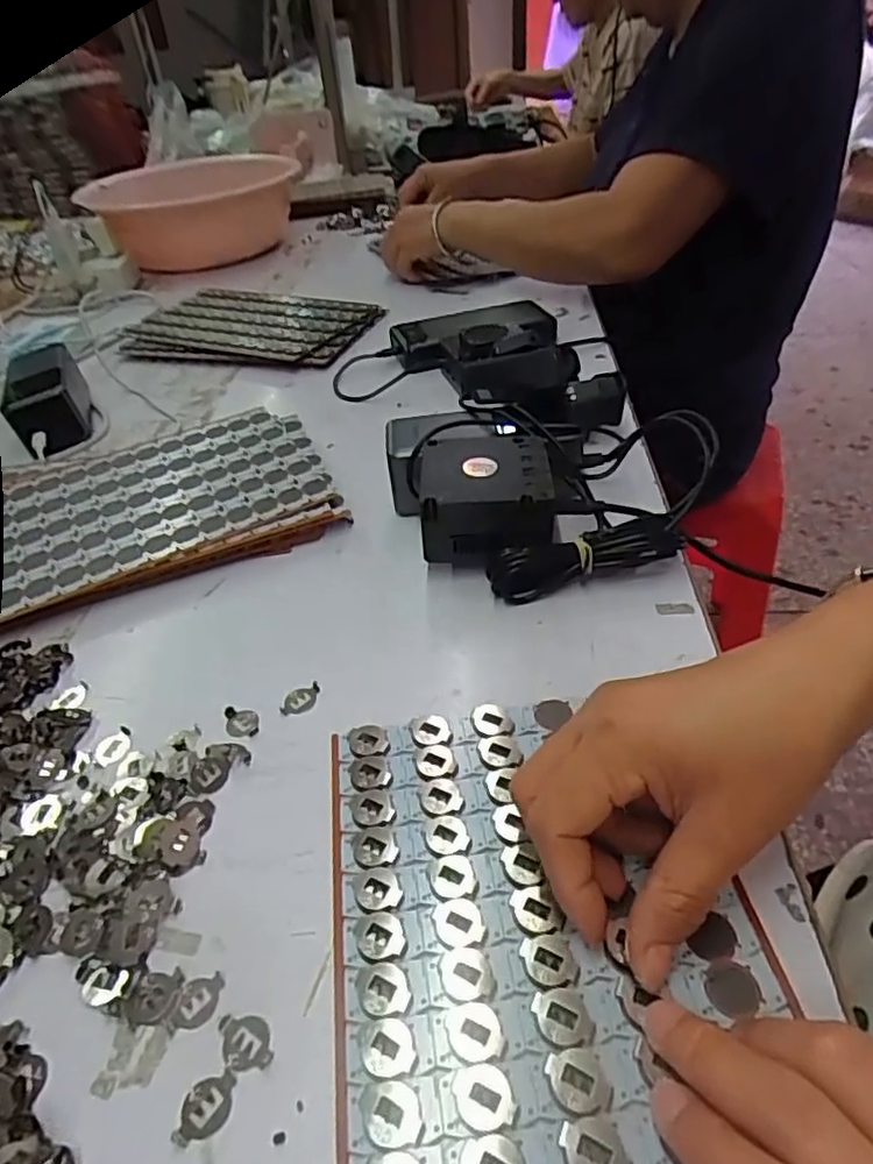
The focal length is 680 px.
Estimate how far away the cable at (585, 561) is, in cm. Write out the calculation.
Endpoints: (489, 583), (681, 536)
True size ~ 11.4 cm
Size in the image = sqrt((681 - 489)**2 + (583 - 536)**2) = 198 px
Depth = focal length * true size / size in the image = 680 * 11.4 / 198 = 39.2 cm
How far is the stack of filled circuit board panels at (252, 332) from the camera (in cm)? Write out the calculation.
Endpoints: (130, 325), (359, 337)
True size ~ 26.0 cm
Size in the image = sqrt((359 - 130)**2 + (337 - 325)**2) = 229 px
Depth = focal length * true size / size in the image = 680 * 26.0 / 229 = 77.2 cm
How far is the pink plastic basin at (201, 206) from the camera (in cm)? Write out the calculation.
Endpoints: (75, 203), (300, 165)
True size ~ 35.9 cm
Size in the image = sqrt((300 - 75)**2 + (203 - 165)**2) = 228 px
Depth = focal length * true size / size in the image = 680 * 35.9 / 228 = 107.1 cm
